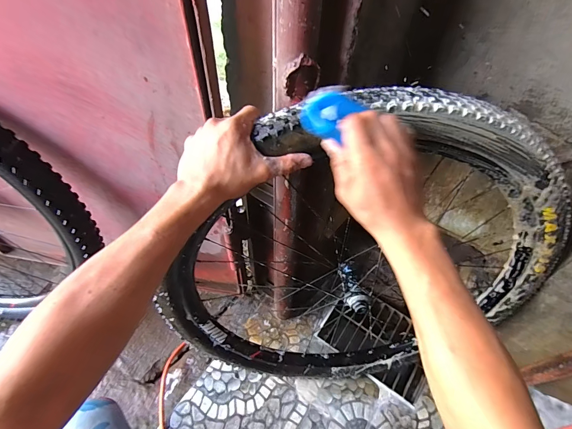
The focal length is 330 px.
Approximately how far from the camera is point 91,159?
609mm

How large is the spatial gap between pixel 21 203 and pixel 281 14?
0.75 m

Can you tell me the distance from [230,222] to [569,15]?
62.1 cm

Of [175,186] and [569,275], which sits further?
[569,275]

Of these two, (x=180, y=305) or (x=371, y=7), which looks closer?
(x=371, y=7)

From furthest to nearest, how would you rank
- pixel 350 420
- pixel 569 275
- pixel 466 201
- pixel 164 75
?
pixel 350 420
pixel 466 201
pixel 569 275
pixel 164 75

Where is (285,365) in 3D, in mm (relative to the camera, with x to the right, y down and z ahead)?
(0, 359, 786)

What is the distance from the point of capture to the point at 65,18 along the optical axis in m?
0.41

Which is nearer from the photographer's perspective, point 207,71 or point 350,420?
point 207,71

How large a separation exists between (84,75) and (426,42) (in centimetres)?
52.0

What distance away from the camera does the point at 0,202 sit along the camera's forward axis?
2.408 ft

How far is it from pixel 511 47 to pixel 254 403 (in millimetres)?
879

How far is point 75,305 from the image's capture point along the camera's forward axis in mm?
289

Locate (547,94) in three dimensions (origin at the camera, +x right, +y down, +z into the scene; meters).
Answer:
(0.404, -0.185, 0.494)

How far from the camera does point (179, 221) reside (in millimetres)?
346

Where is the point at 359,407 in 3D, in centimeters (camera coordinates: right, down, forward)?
(18.2, 47.5, 80.8)

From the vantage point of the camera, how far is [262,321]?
920 millimetres

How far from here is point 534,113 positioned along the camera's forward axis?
52.0 cm

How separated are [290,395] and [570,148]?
30.60 inches

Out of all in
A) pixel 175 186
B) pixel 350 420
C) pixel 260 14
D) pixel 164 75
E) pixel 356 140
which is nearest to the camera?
pixel 356 140

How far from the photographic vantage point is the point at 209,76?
438mm

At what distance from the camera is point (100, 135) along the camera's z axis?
55.7 centimetres

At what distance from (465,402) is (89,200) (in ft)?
2.37
